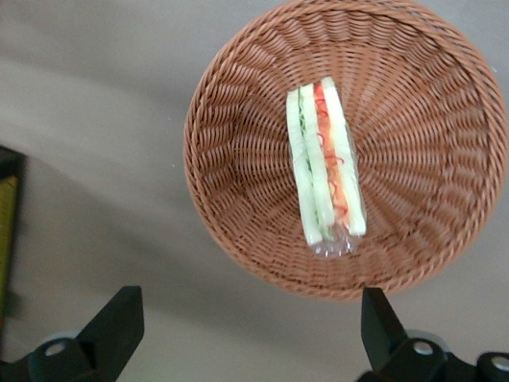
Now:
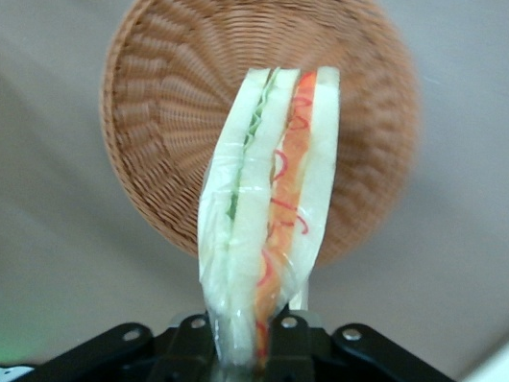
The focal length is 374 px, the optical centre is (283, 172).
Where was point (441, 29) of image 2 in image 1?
[489, 19]
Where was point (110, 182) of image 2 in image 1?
[201, 249]
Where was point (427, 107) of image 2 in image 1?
hidden
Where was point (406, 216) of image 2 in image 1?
[497, 199]
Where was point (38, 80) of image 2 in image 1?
[107, 174]
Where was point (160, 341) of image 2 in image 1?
on the gripper
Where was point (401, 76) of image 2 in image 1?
[479, 76]
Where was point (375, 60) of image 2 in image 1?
[443, 68]
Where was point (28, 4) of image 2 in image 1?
[82, 106]
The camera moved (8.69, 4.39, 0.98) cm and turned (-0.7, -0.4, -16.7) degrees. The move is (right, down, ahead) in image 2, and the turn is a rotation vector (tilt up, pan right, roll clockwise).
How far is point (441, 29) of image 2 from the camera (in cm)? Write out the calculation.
Match in image 1: (489, 19)
Lens distortion: small
With the camera's turn undone = (489, 19) rotated by (0.7, 0.4, 16.7) degrees = (530, 80)
Parallax in x = 530 - 441 = 89 px
Pixels from centre = 530 - 283 = 247 px
Depth = (focal length · move right - pixels from centre · move ahead) / parallax = (374 · 8.69 - 247 · 0.98) / 89 = (3250.06 - 242.06) / 89 = 3008 / 89 = 33.8 cm
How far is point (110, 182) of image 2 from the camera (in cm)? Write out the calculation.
Match in image 1: (201, 249)
Lens distortion: small
With the camera's turn undone = (201, 249) rotated by (0.7, 0.4, 16.7) degrees = (186, 218)
Parallax in x = 186 - 110 = 76 px
Pixels from centre = 186 - 283 = -97 px
Depth = (focal length · move right - pixels from centre · move ahead) / parallax = (374 · 8.69 - (-97) · 0.98) / 76 = (3250.06 - (-95.06)) / 76 = 3345.12 / 76 = 44.0 cm
